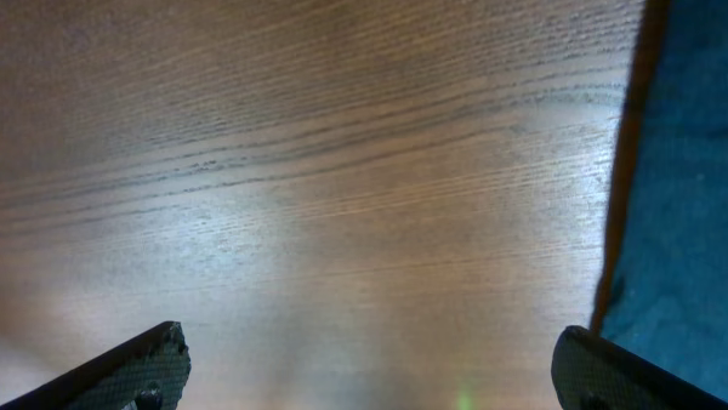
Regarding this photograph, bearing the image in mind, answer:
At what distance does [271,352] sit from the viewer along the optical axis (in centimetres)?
30.9

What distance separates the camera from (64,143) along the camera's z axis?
212 mm

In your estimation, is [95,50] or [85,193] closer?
[95,50]

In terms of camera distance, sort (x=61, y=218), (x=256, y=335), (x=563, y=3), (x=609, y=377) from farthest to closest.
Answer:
(x=256, y=335)
(x=61, y=218)
(x=563, y=3)
(x=609, y=377)

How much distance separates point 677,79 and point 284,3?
146 mm

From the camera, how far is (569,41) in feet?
0.46

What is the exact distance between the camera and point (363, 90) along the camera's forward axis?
0.538ft

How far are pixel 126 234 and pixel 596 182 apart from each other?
0.873 ft

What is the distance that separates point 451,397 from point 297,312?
5.58 inches

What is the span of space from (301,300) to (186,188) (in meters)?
0.10

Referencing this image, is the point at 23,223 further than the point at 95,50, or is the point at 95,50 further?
the point at 23,223

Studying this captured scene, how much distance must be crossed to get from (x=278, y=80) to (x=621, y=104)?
5.44 inches

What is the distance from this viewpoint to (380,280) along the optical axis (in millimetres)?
236

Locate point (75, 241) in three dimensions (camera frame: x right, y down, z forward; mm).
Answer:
(-193, 25, 265)

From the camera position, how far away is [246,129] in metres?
0.19

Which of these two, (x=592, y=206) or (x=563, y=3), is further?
(x=592, y=206)

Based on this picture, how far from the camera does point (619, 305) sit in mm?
211

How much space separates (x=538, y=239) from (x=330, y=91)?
0.408 feet

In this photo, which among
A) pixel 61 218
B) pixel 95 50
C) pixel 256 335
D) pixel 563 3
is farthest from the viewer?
pixel 256 335

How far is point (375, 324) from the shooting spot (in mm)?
264

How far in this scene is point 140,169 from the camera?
0.701 feet

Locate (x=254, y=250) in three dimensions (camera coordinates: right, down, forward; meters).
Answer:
(-0.066, 0.027, 0.238)

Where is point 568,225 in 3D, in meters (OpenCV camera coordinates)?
(0.098, 0.010, 0.187)
